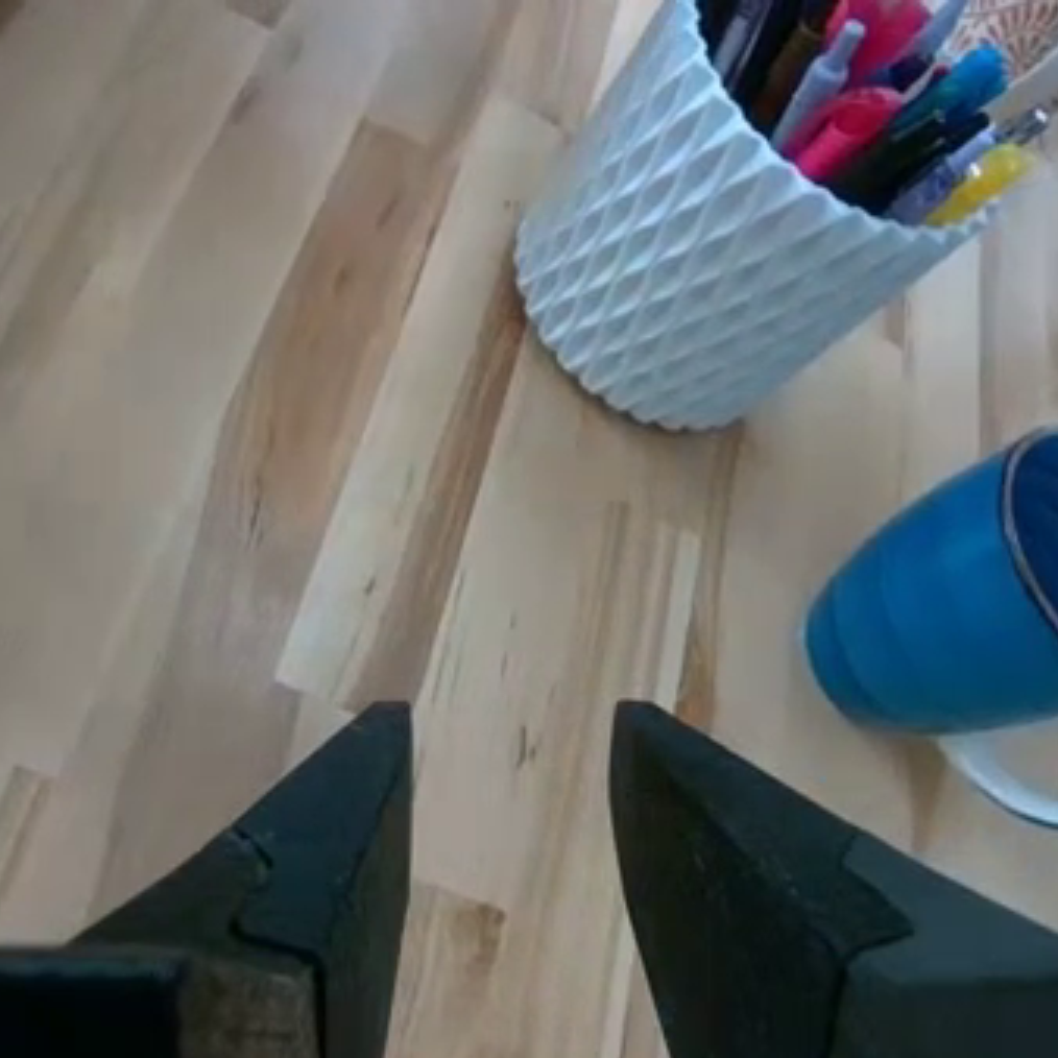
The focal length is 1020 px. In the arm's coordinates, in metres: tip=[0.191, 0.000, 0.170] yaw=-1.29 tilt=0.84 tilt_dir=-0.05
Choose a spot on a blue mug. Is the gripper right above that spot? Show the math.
Blue mug: pixel (1022, 611)
Going straight down, the gripper lands at: (234, 924)
Gap right in the picture ≈ 0.198 m
Gap up in the picture ≈ 0.079 m
Picture right, in the arm's axes = (cos(yaw), sin(yaw)) = (cos(-1.29), sin(-1.29)) = (0.277, -0.961)
Picture up, in the arm's axes = (-sin(yaw), cos(yaw)) = (0.961, 0.277)
Move = gap right * picture right + gap up * picture up = 0.198 * (0.277, -0.961) + 0.079 * (0.961, 0.277) = (0.131, -0.168) m
Goal = tip + move = (0.191, 0.000) + (0.131, -0.168) = (0.322, -0.168) m
Distance to move = sqrt(0.131^2 + (-0.168)^2) = 0.213 m
Lined up (within 0.02 m)? 0.213 >= 0.02, so no
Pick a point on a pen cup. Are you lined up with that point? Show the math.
Pen cup: pixel (699, 267)
Going straight down, the gripper lands at: (234, 924)
Gap right in the picture ≈ 0.114 m
Gap up in the picture ≈ 0.188 m
Picture right, in the arm's axes = (cos(yaw), sin(yaw)) = (cos(-1.29), sin(-1.29)) = (0.277, -0.961)
Picture up, in the arm's axes = (-sin(yaw), cos(yaw)) = (0.961, 0.277)
Move = gap right * picture right + gap up * picture up = 0.114 * (0.277, -0.961) + 0.188 * (0.961, 0.277) = (0.212, -0.057) m
Goal = tip + move = (0.191, 0.000) + (0.212, -0.057) = (0.403, -0.057) m
Distance to move = sqrt(0.212^2 + (-0.057)^2) = 0.220 m
Lined up (within 0.02 m)? 0.220 >= 0.02, so no
